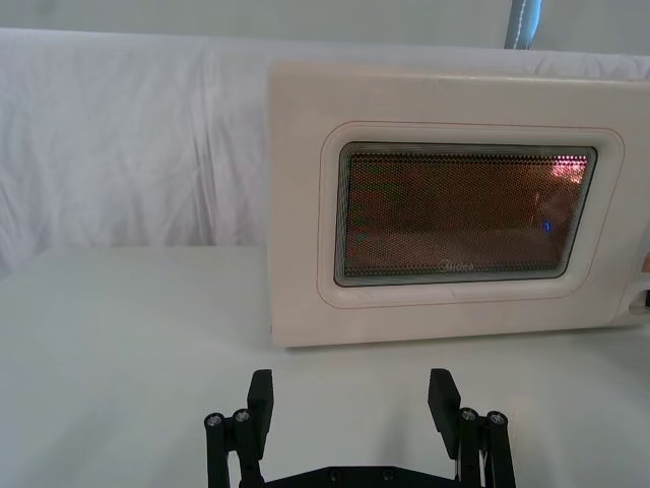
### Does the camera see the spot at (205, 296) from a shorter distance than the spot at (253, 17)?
yes

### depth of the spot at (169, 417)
315 millimeters

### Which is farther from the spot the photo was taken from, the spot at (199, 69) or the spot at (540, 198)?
the spot at (199, 69)

